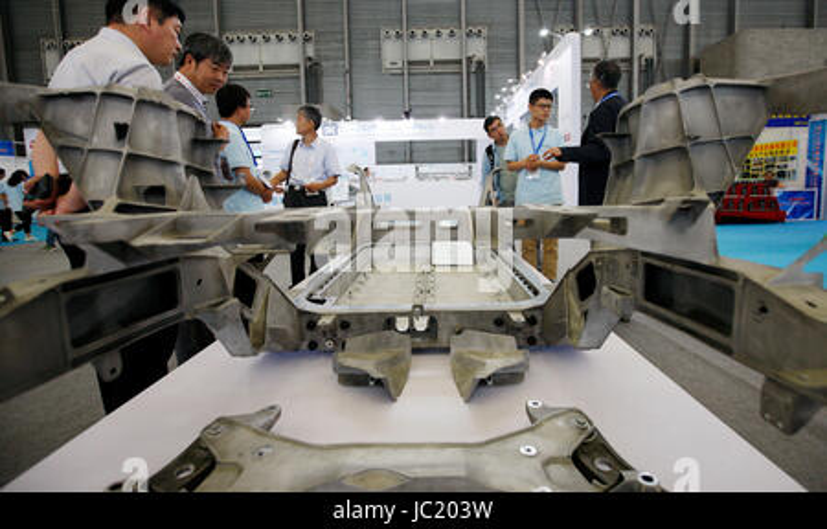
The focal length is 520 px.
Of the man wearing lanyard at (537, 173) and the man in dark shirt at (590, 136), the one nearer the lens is the man in dark shirt.
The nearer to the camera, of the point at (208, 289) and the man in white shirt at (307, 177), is the point at (208, 289).
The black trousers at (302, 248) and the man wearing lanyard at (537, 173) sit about 2.05 metres from each other.
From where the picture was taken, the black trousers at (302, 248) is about 4.34 metres away.
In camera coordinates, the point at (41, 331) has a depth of 1.60 metres.
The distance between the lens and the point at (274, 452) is 1.75 metres.
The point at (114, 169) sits 2.04 metres from the camera.
